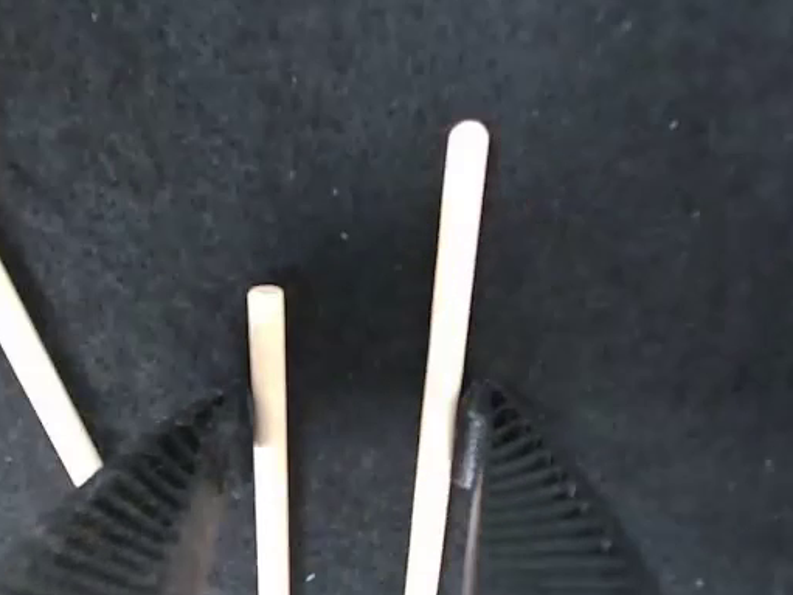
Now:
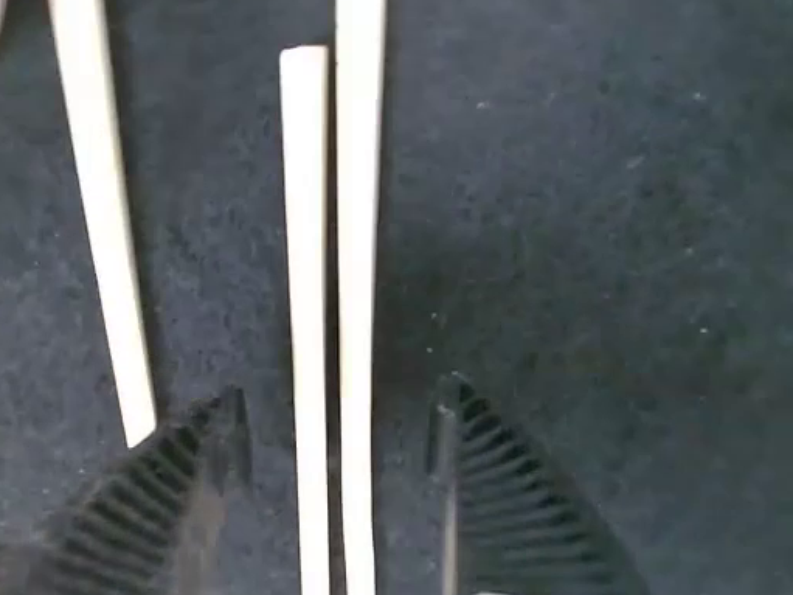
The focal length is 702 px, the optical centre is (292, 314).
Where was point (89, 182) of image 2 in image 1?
out of view
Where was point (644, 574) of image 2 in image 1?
[683, 442]
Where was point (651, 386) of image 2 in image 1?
[623, 209]
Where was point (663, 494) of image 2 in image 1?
[678, 340]
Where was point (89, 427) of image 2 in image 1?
[0, 409]
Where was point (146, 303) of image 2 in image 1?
[14, 257]
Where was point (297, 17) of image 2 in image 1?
out of view
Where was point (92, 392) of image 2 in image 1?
out of view
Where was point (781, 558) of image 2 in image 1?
out of view
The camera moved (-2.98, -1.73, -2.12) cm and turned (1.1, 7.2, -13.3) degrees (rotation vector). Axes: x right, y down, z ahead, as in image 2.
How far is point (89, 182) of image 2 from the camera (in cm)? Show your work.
In image 1: out of view, so can't triangulate
Depth ≈ 12.2 cm
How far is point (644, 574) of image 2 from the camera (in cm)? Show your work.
In image 1: (683, 442)
Lens distortion: small
With the camera's turn undone = (683, 442) rotated by (-1.1, -7.2, 13.3) degrees = (538, 521)
Parallax in x = 538 − 644 = -106 px
Pixels from centre = 538 − 292 = 246 px
Depth = (focal length × move right − pixels from centre × move ahead) ÷ parallax = (702 × (-2.98) − 246 × (-2.12)) ÷ (-106) = (-2091.96 − (-521.52)) ÷ (-106) = -1570.44 ÷ (-106) = 14.8 cm
